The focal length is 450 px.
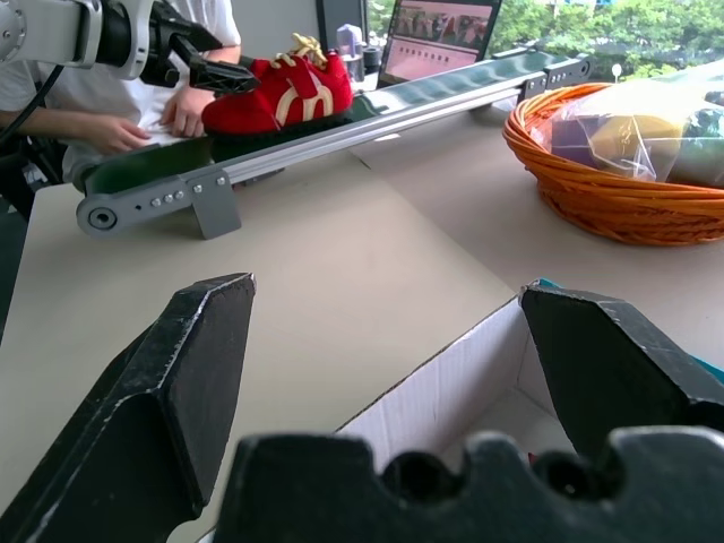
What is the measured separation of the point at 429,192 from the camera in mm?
473

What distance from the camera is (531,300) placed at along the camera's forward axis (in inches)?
3.96

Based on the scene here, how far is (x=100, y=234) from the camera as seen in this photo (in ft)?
1.197

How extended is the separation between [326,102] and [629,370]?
43.6cm

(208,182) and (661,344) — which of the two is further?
(208,182)

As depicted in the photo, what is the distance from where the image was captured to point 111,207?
356 mm

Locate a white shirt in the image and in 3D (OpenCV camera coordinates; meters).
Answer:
(68, 92), at (-0.553, -0.339, 0.843)

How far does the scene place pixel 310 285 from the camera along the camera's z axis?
14.40 inches

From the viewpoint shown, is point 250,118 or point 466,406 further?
point 250,118

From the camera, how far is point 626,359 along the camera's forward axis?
2.64 inches

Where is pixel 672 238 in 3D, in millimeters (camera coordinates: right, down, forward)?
(252, -26, 358)

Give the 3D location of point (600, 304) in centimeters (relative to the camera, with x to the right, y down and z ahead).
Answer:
(4.0, 0.6, 7.4)

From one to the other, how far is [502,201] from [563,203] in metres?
0.061

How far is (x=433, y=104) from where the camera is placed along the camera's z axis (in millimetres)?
503

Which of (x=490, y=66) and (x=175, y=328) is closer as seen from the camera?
(x=175, y=328)

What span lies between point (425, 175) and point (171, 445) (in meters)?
0.475

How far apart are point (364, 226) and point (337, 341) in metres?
0.154

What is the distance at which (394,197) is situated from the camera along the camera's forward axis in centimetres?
47.4
